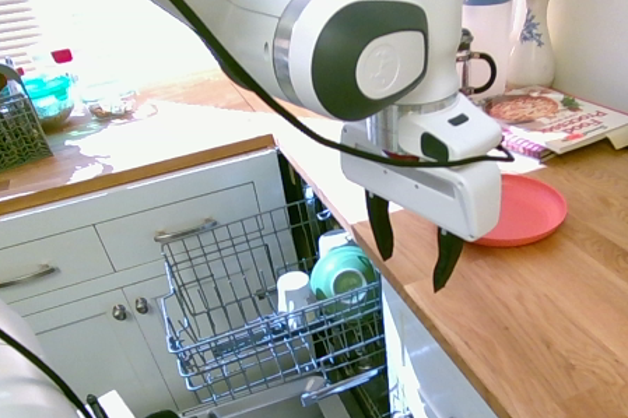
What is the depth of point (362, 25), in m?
0.381
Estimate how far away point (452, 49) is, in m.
0.466
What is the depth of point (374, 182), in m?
0.599
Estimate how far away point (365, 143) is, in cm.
57.8
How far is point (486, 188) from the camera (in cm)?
49.8
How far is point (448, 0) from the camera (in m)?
0.437
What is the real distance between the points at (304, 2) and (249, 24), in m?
0.056
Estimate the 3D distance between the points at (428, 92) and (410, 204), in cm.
12.6
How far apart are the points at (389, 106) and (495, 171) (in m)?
0.131
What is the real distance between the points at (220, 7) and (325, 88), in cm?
11.5
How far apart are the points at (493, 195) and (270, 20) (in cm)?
24.4
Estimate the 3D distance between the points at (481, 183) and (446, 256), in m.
0.107
